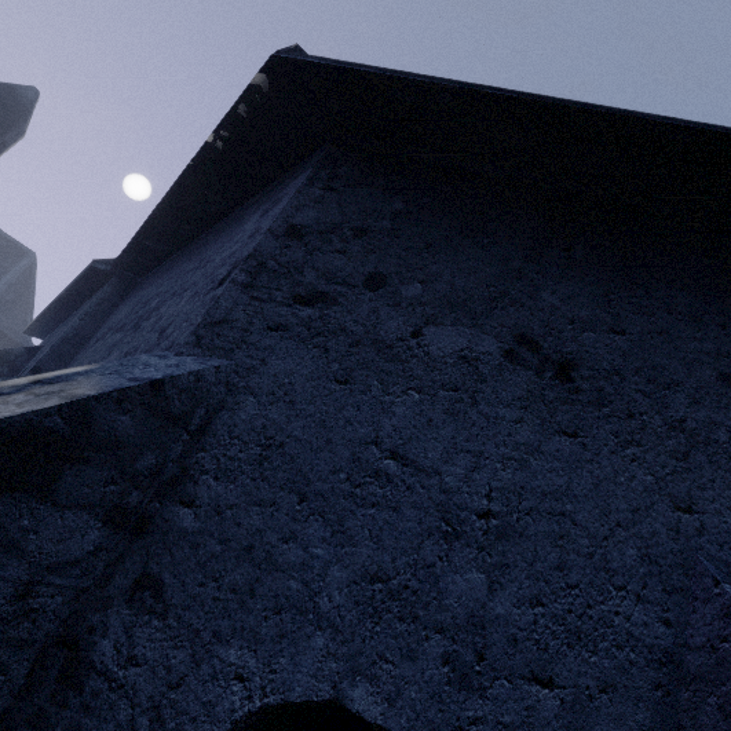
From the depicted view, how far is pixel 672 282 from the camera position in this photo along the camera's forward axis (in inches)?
103

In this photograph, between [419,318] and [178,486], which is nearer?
[178,486]

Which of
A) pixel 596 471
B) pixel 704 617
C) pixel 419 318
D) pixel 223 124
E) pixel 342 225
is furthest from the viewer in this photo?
pixel 223 124

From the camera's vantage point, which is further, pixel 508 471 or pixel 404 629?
pixel 508 471

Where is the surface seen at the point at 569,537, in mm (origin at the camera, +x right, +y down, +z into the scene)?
(940, 788, 2022)

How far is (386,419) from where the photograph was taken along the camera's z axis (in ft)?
7.81

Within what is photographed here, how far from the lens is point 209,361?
2.55 m

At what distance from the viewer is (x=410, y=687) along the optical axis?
183 centimetres

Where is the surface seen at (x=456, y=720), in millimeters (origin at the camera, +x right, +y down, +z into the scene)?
(360, 1395, 1761)

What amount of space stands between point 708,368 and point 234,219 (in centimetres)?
423

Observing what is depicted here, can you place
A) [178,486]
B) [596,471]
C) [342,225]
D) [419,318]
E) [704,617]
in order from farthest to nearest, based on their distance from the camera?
[342,225], [419,318], [178,486], [596,471], [704,617]

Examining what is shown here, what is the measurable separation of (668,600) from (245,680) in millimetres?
1823

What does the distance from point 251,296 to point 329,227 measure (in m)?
0.75

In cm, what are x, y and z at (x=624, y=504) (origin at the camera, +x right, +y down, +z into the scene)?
(122, 65, 206)

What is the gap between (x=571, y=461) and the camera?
7.14 feet

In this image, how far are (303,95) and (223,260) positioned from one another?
4.52ft

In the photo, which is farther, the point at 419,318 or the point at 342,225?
the point at 342,225

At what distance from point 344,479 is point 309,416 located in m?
0.41

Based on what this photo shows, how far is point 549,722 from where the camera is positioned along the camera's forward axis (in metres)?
1.73

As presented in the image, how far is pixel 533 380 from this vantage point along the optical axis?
2401 millimetres

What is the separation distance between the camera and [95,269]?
784 centimetres

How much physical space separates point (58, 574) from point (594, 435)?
253cm

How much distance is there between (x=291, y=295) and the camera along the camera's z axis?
284cm
